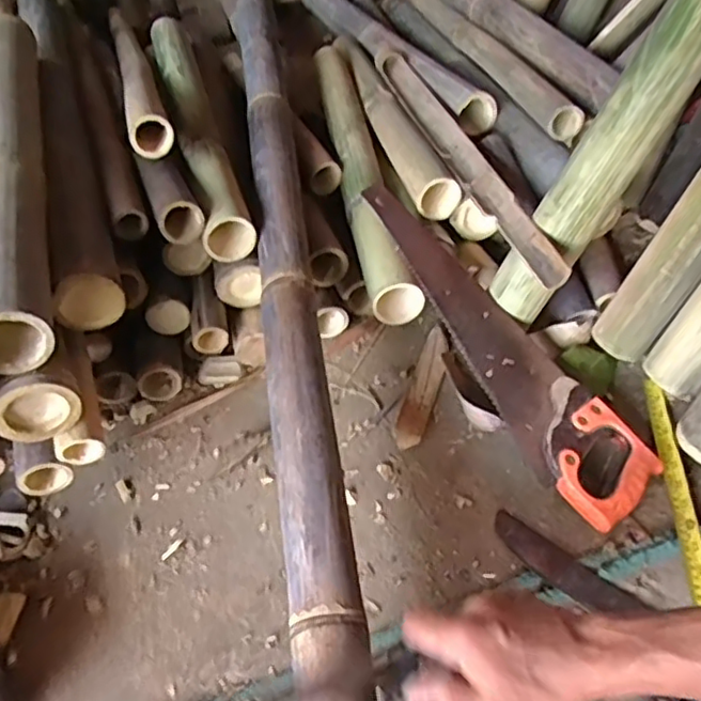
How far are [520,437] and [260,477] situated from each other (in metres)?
0.29

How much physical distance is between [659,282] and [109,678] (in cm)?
70.5

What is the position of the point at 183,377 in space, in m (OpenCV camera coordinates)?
(-0.212, 0.035, 0.847)

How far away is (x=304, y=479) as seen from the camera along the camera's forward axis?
596 millimetres

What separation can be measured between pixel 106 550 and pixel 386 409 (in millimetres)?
351

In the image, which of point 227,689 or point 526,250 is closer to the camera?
point 227,689

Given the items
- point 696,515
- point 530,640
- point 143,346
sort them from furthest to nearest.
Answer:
point 143,346
point 696,515
point 530,640

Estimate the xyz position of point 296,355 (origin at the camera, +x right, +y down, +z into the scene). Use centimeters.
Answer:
(-5.5, 0.5, 68.7)

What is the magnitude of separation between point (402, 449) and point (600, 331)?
0.29 m

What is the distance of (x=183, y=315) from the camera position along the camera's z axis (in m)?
0.84

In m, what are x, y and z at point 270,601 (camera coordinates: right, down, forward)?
(-0.079, 0.248, 0.661)

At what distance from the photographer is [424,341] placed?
0.89m

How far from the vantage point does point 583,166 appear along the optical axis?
730 millimetres

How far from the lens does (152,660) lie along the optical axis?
631mm

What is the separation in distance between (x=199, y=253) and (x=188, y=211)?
0.09 metres

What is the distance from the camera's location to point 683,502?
0.69 metres

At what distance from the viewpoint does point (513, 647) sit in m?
0.47

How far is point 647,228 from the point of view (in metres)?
1.00

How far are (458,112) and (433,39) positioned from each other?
0.39m

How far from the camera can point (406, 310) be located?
0.82m

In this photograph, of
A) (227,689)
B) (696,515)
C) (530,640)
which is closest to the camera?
(530,640)

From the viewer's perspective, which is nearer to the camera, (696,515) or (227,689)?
(227,689)

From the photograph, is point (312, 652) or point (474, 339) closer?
point (312, 652)
